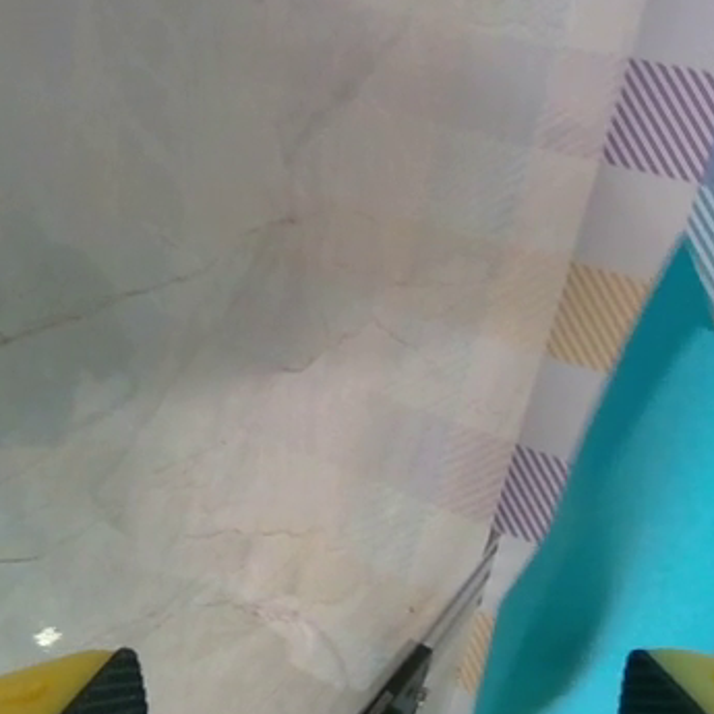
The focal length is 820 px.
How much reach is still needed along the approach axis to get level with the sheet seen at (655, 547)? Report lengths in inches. Roughly 1.2 in.
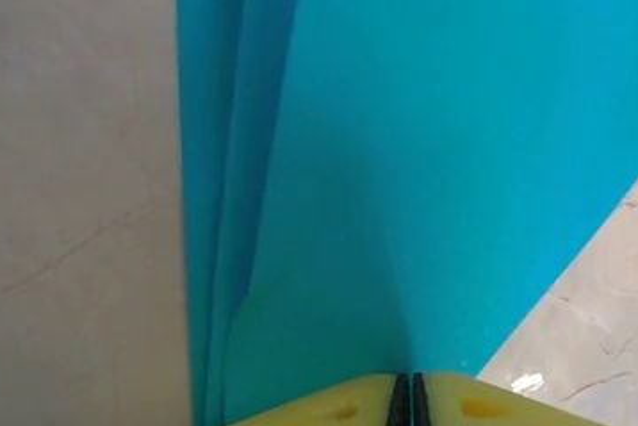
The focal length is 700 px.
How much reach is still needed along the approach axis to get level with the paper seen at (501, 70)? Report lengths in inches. Roughly 0.5 in.
